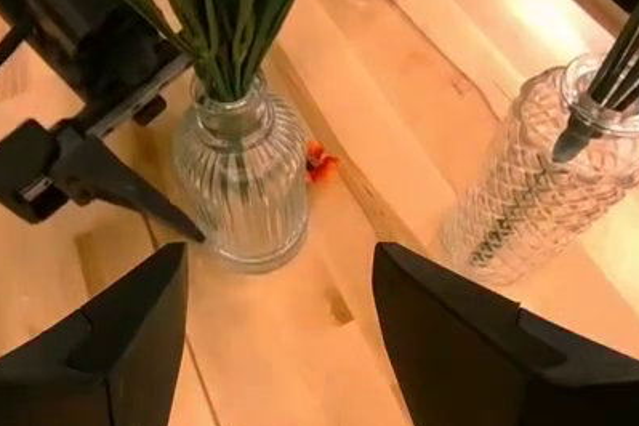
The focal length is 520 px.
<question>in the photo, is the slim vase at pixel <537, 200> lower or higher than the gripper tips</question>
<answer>Higher</answer>
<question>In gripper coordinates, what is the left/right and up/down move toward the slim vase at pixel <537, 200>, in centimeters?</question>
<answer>Right by 10.5 centimeters, down by 2.2 centimeters</answer>
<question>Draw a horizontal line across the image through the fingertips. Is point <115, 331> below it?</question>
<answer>Yes</answer>
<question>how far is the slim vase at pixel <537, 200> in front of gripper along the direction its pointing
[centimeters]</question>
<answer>About 9.2 centimeters</answer>
